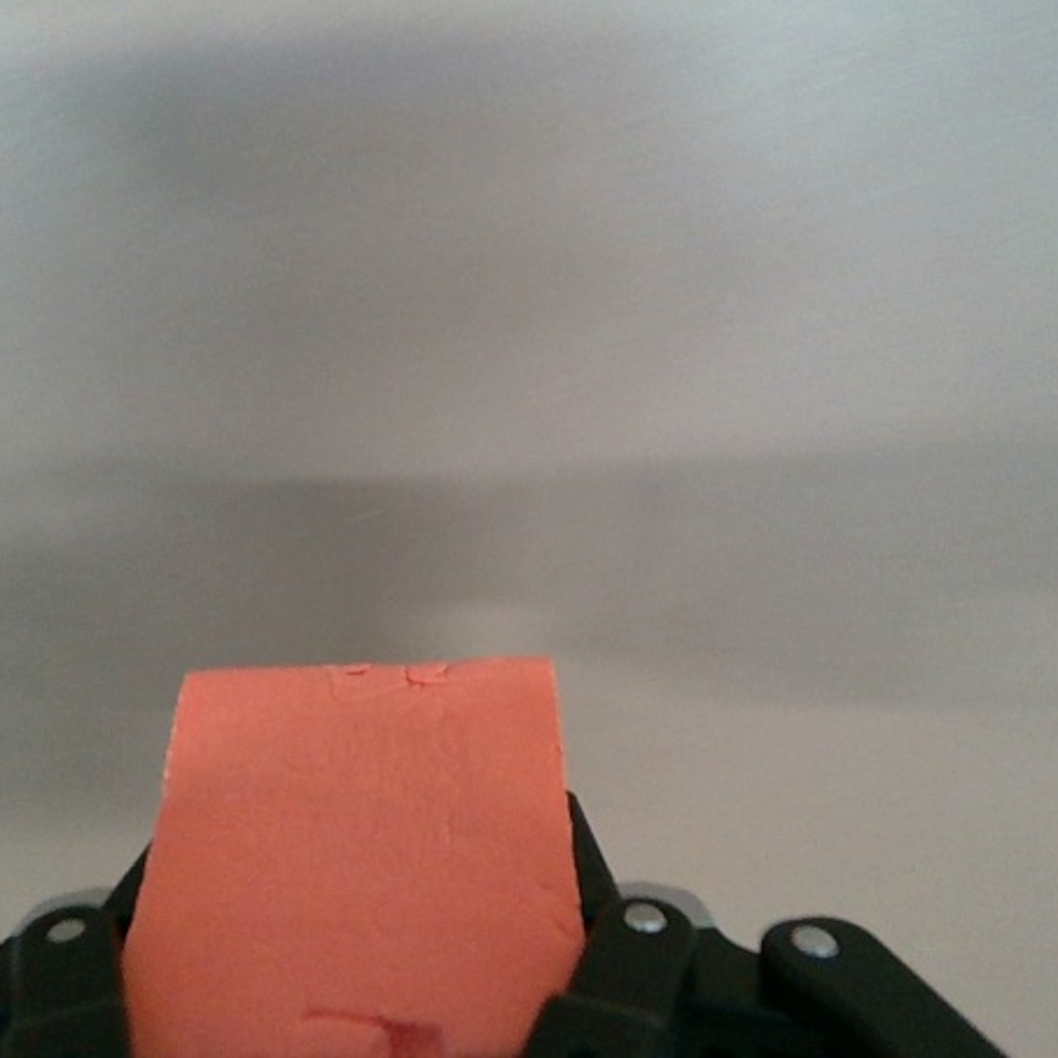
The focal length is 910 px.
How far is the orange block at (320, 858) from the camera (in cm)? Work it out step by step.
True size ~ 5.5 cm
Edges: (150, 858), (571, 858)
Size in pixels = 571 - 150 = 421 px
Distance = focal length * true size / size in pixels = 910 * 5.5 / 421 = 11.9 cm
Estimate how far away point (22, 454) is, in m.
0.257
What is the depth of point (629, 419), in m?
0.230
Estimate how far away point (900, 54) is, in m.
0.187
